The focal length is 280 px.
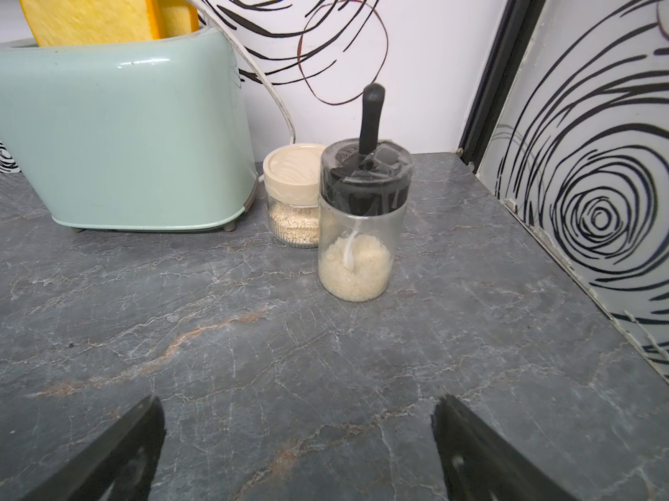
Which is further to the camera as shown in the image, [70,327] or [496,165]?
[496,165]

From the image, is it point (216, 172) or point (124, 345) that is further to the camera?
point (216, 172)

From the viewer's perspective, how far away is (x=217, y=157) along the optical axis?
0.244 metres

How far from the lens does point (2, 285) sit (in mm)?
233

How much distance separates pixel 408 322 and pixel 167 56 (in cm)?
26.0

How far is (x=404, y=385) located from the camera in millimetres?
199

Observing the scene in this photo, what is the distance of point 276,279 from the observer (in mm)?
258

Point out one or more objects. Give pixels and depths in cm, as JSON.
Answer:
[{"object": "dark-topped jar", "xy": [360, 226], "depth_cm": 19.5}, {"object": "beige-lidded jar", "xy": [293, 203], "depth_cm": 24.9}]

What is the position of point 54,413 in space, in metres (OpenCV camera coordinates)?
(-0.187, 0.102, 0.166)

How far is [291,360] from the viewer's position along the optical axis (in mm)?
205

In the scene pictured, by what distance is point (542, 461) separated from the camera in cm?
17.4

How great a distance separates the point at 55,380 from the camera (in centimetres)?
17.9

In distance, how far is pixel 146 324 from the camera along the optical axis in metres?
0.216

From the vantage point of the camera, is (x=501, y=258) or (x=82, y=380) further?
(x=501, y=258)

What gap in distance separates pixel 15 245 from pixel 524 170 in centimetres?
62.7

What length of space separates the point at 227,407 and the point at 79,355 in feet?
0.419

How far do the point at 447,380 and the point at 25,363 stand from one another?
31.1 centimetres

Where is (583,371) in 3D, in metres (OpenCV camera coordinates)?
(0.169, 0.078, 0.216)
